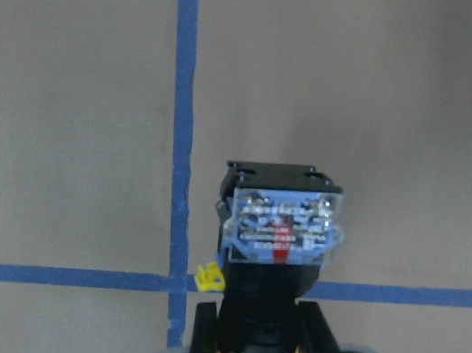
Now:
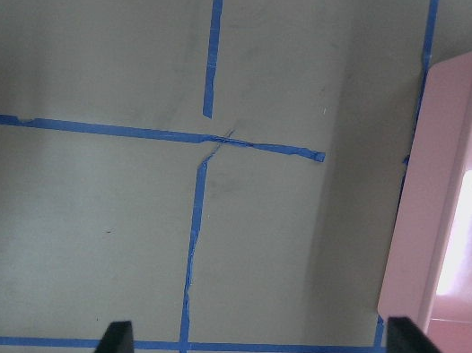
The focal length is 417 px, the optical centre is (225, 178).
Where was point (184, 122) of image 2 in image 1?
out of view
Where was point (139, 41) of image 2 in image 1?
out of view
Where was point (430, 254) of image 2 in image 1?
out of view
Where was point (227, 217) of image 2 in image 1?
out of view
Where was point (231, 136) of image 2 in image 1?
out of view
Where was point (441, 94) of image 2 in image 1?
out of view
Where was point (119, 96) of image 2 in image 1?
[470, 232]
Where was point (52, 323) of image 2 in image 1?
out of view
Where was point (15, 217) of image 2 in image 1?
out of view
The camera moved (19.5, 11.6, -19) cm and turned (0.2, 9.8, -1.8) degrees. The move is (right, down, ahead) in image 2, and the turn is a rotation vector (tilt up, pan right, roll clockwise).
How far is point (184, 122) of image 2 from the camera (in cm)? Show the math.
In image 1: out of view, so can't triangulate
Depth by eye ≈ 43.6 cm
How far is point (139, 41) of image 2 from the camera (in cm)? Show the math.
In image 1: out of view, so can't triangulate
Depth by eye ≈ 41.8 cm
